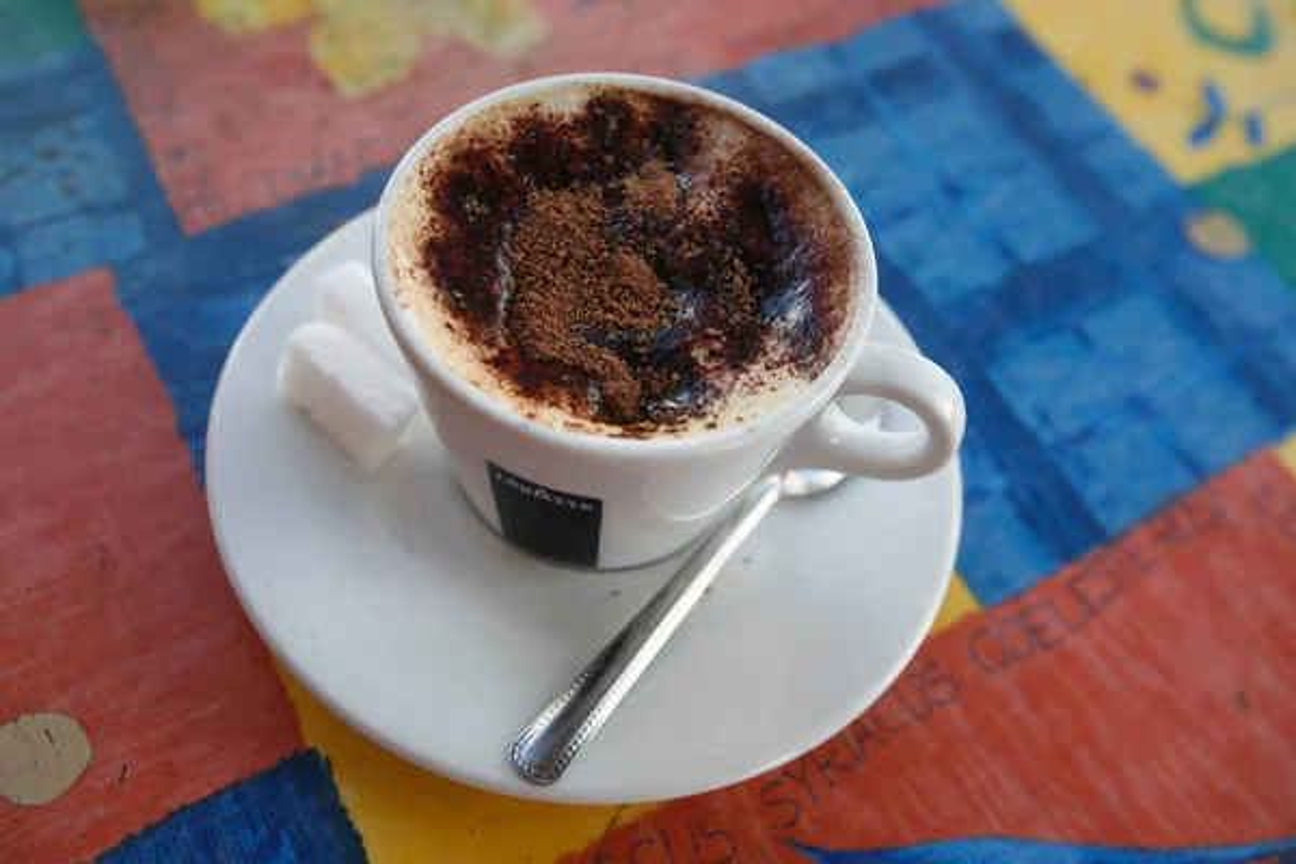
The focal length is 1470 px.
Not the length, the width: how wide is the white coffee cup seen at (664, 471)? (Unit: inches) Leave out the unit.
3.8

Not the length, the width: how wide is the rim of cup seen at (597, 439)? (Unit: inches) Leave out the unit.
3.4

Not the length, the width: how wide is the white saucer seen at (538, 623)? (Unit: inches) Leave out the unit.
5.3

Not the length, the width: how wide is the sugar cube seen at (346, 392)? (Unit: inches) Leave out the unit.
0.7

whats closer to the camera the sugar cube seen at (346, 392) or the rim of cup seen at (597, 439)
rim of cup

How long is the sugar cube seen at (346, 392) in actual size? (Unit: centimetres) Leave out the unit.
3.0

